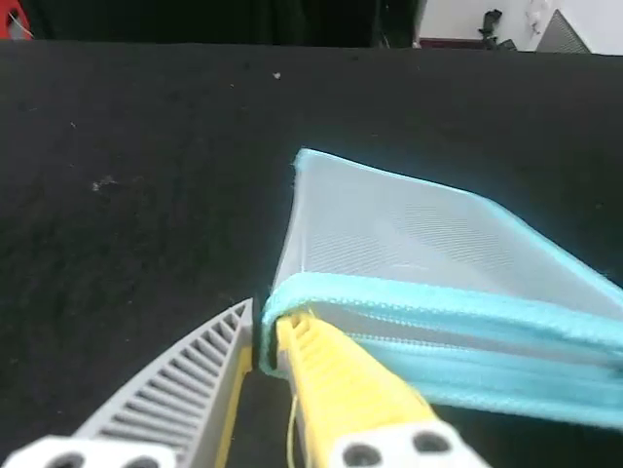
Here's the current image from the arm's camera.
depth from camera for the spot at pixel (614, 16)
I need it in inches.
Roughly 34.7 inches.

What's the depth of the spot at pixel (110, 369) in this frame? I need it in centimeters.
Maybe 25.1 centimeters.

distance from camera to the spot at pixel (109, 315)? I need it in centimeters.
It's about 27.2 centimeters away.

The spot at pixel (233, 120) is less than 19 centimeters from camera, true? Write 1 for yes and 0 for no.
0

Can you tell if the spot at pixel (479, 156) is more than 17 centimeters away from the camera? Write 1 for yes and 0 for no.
1

